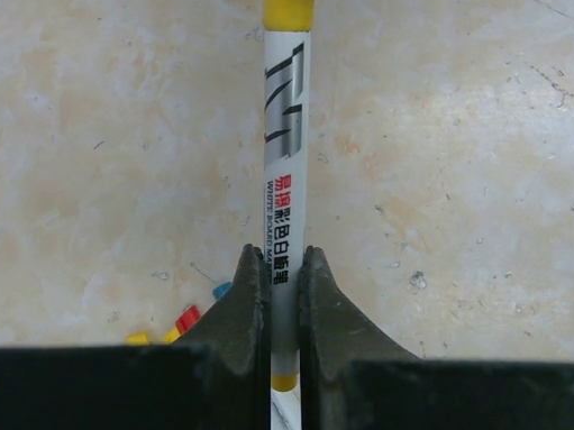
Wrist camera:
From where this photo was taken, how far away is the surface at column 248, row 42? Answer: 0.290 m
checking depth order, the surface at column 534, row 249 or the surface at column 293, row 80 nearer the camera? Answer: The surface at column 293, row 80
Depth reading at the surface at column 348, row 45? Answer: 0.280 m
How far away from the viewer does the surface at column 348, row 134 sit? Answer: 0.275 m
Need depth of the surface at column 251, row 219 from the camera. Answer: 0.280 m
